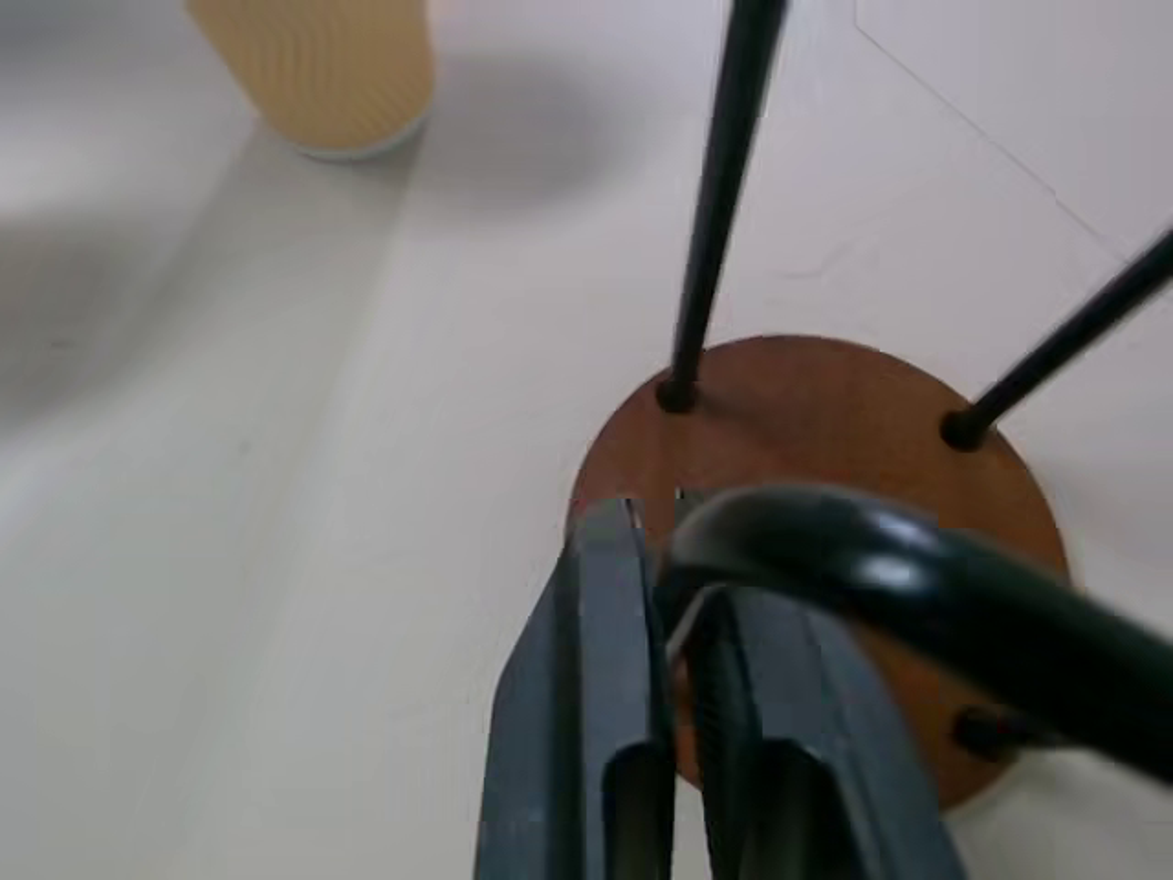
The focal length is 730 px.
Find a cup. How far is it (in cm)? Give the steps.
Pixel: (336, 72)
Endpoints: (237, 79), (433, 79)
Span in the image = 433 - 237 = 196 px
Actual span ≈ 5.4 cm
Depth = focal length * actual span / span in the image = 730 * 5.4 / 196 = 20.1 cm
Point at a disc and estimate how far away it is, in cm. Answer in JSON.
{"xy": [792, 407], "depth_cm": 15.9}
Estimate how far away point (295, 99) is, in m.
0.195
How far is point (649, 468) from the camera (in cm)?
15.7
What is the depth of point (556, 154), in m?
0.217
